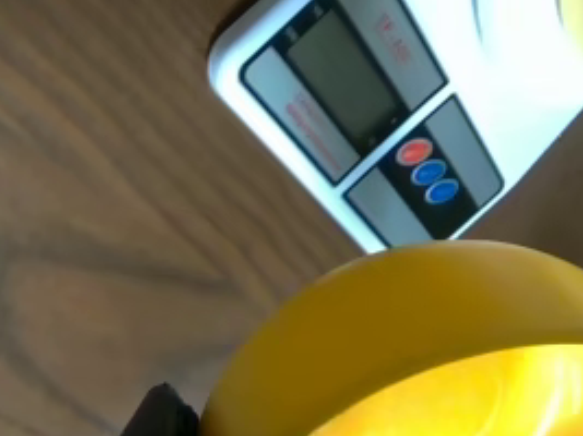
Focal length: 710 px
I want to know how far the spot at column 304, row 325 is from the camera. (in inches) about 3.3 inches
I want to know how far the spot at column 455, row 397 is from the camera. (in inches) about 4.3 inches
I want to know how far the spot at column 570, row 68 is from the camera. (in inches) about 10.6 inches
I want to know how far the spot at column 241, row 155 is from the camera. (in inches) about 9.7 inches
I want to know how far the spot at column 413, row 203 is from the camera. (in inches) about 11.3 inches
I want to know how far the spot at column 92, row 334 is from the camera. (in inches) about 9.7 inches
